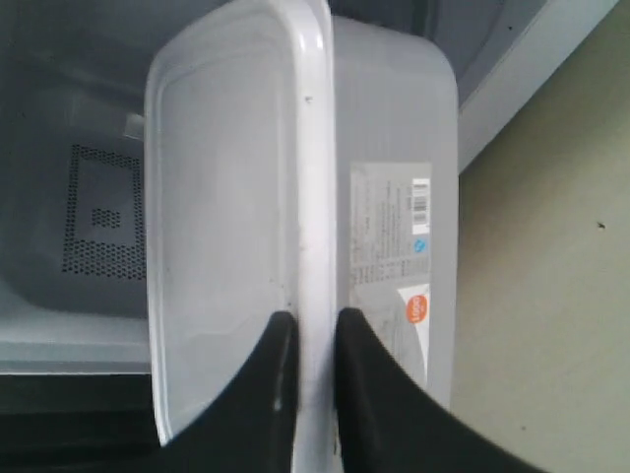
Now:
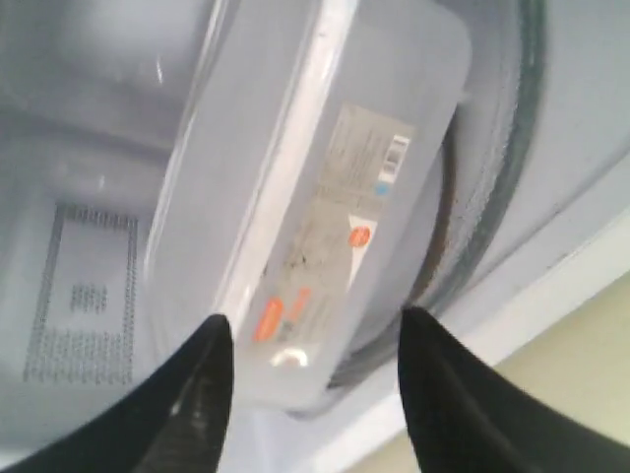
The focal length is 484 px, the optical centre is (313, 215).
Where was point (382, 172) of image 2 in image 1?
moved
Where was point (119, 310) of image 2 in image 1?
[131, 228]
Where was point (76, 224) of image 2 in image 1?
[89, 162]
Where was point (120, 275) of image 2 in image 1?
[129, 202]
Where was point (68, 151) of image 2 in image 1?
[79, 100]
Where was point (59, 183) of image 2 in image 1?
[73, 127]
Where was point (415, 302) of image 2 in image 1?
hidden
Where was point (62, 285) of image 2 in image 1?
[83, 206]
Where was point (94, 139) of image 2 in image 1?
[101, 91]
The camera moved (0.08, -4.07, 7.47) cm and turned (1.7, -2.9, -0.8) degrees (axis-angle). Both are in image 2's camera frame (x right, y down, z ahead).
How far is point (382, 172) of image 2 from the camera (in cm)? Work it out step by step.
Match in image 1: it moved, so can't triangulate
Depth ≈ 15.1 cm
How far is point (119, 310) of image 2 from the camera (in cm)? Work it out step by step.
Match in image 1: (131, 228)
Lens distortion: small
Corrected for the turn = (131, 228) rotated by (-1.7, 2.9, 0.8) degrees = (158, 240)
Disparity in y = 240 - 310 = -70 px
Pixels from centre = 240 - 215 = 25 px
Depth = (focal length · move down - pixels from centre · move ahead) / disparity = (484 · (-4.07) - 25 · 7.47) / (-70) = (-1969.88 - 186.75) / (-70) = -2156.63 / (-70) = 30.8 cm
